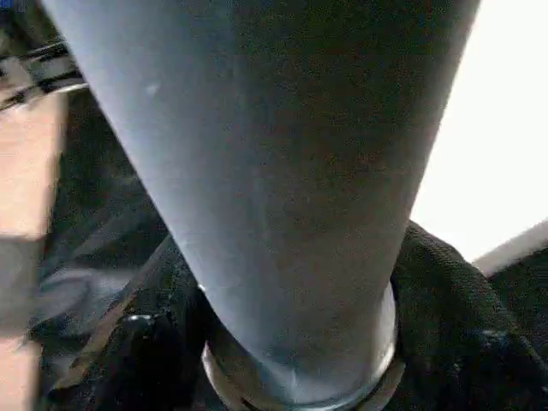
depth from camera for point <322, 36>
3.2 cm
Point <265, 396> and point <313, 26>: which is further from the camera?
Point <265, 396>
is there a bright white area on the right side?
yes, there is
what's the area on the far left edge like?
a blurry pinkish-tan surface
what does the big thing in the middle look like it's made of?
it looks like smooth grey metal or plastic.
